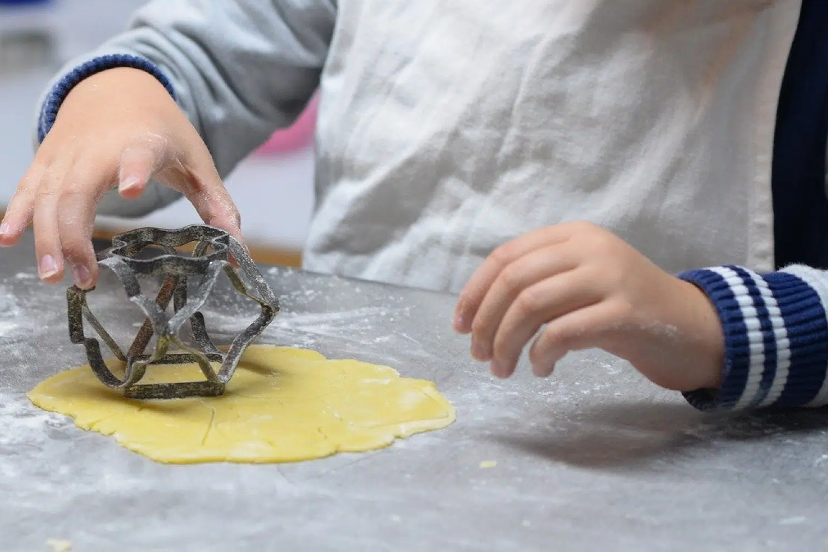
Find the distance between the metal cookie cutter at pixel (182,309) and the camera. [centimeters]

~65.1 cm.

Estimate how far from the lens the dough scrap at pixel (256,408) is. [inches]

~25.4 in.

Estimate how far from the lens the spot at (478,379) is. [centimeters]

~67.6 cm.

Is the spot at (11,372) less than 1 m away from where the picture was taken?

Yes.

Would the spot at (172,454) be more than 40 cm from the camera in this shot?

Yes.

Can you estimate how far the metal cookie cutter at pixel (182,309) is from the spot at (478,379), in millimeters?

~125 mm.

